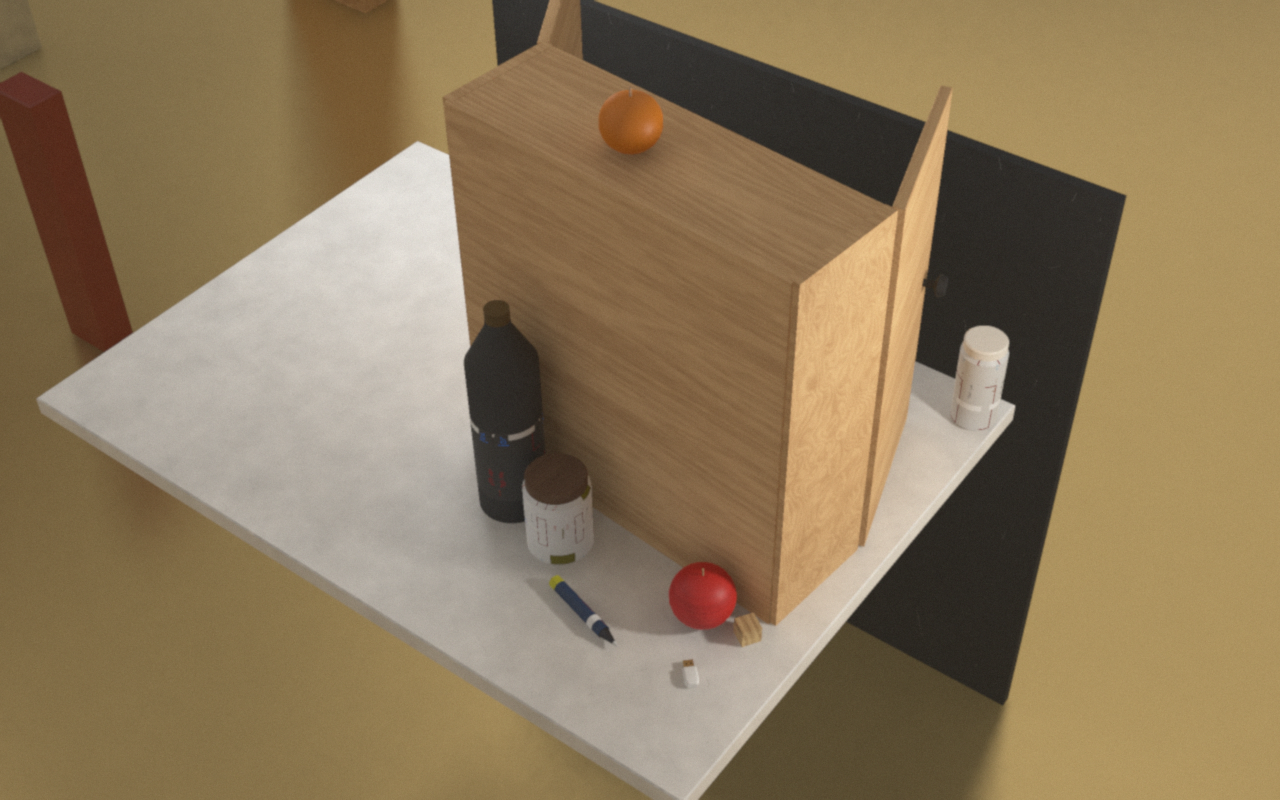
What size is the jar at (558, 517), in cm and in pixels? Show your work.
Real size ≈ 13.6 cm
Edges: (553, 453), (563, 563)
Size in the image = √((563 − 553)² + (563 − 453)²) = 110 px
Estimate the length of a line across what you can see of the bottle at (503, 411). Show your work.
Real size ≈ 8.7 cm
Edges: (469, 415), (542, 407)
Size in the image = √((542 − 469)² + (415 − 407)²) = 73 px
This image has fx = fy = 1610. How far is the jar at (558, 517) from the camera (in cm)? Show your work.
Depth = focal length × real size / size in the image = 1610 × 13.6 / 110 = 199.1 cm
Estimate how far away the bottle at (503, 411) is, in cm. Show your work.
Depth = focal length × real size / size in the image = 1610 × 8.7 / 73 = 191.9 cm
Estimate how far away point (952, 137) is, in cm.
225.1
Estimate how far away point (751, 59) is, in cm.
240.9
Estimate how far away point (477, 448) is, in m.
1.942
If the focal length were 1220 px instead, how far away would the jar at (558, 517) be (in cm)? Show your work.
Depth = focal length × real size / size in the image = 1220 × 13.6 / 110 = 150.8 cm
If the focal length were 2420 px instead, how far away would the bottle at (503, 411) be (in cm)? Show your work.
Depth = focal length × real size / size in the image = 2420 × 8.7 / 73 = 288.4 cm
